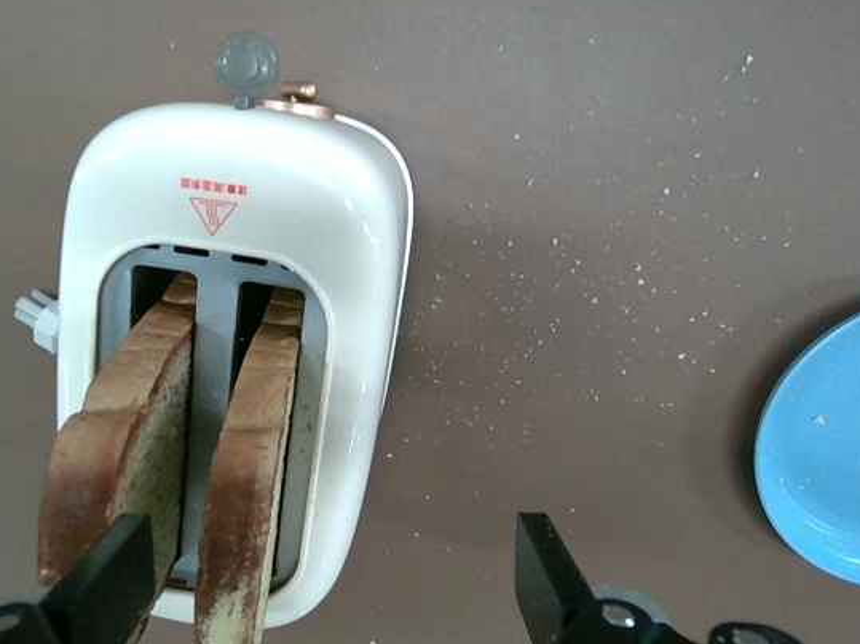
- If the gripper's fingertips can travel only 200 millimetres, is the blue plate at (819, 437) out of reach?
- yes
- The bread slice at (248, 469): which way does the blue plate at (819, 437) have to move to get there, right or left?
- left
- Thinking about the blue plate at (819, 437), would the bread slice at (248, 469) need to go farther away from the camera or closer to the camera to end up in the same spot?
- farther
